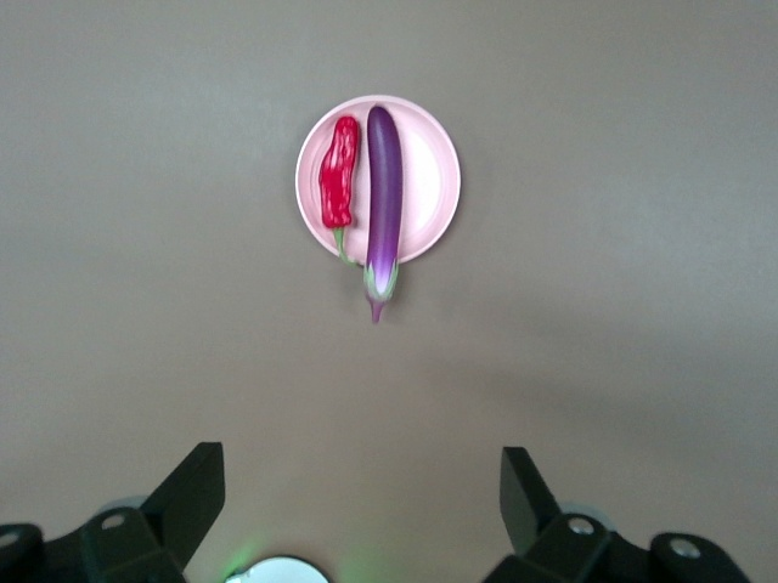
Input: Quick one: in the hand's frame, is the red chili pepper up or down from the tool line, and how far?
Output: Up 7.2 inches.
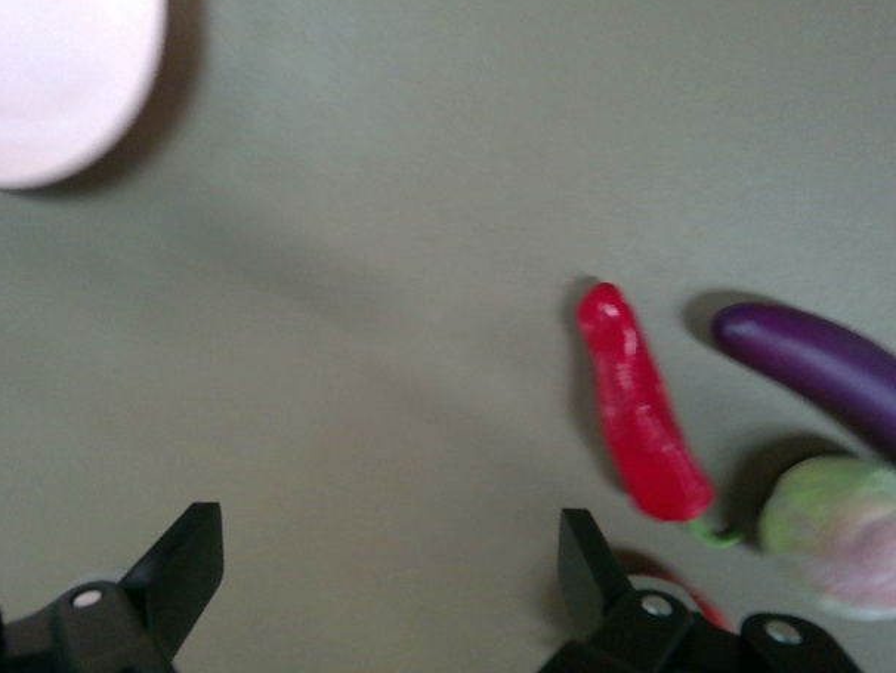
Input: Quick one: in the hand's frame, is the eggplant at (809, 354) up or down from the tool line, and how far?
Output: Up 1.5 inches.
